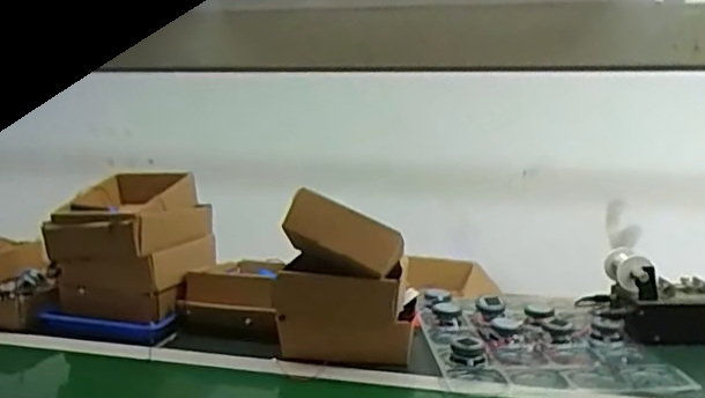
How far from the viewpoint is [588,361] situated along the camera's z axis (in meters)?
1.017

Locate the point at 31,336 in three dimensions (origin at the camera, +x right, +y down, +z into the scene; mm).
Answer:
(-538, 230, 1103)

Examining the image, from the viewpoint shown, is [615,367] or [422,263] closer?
[615,367]

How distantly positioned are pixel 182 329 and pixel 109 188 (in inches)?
13.06

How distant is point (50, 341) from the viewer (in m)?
1.099

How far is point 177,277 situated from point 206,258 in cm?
6.4

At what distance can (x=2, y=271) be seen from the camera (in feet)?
4.441

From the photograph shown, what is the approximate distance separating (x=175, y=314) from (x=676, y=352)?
0.850 m

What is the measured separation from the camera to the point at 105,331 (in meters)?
1.104

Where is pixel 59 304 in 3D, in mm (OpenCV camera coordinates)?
(-511, 184, 1146)

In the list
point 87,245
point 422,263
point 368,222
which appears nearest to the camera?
point 368,222

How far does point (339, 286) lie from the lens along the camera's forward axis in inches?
38.87

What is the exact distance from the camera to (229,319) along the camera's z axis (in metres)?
1.110

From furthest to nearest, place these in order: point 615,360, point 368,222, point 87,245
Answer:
point 87,245 → point 615,360 → point 368,222

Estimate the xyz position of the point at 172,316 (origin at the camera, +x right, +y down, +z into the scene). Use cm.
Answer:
(-31.4, 20.5, 114.9)

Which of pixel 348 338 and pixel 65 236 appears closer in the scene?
pixel 348 338

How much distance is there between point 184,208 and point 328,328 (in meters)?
0.363

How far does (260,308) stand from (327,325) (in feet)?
0.450

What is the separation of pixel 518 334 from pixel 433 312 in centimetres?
17.8

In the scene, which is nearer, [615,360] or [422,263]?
[615,360]

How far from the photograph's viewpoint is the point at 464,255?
2.650m

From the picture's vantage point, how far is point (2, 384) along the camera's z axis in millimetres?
1156

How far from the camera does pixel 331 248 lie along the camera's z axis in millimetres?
978
